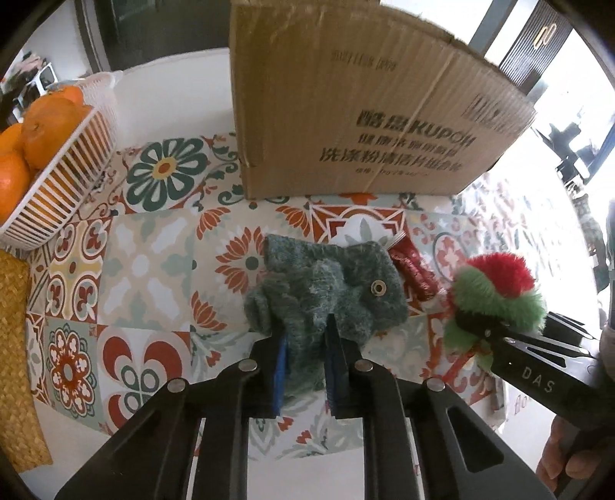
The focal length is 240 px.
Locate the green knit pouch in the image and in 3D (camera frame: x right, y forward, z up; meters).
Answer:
[327,285], at (0.012, 0.122, -0.012)

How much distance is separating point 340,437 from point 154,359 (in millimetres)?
149

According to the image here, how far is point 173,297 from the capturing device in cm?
15.5

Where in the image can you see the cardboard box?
(346, 115)

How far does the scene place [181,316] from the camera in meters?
0.152

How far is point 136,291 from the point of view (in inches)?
5.94

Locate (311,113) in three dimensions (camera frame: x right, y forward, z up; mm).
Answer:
(3, 109, 79)

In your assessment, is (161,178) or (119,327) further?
(161,178)

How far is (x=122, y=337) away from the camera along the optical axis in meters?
0.137

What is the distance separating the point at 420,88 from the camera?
3.63 inches

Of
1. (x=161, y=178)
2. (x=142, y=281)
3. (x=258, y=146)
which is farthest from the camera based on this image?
(x=161, y=178)

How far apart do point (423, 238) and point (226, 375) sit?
0.657ft

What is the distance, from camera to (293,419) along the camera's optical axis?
0.140 m

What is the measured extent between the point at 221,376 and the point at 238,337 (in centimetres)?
8.7

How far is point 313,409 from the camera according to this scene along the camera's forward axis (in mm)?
144

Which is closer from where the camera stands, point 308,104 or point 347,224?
point 308,104

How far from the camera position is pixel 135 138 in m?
0.198

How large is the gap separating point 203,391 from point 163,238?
0.478 ft

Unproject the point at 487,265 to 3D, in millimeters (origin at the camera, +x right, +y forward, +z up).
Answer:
(145, 146, -3)
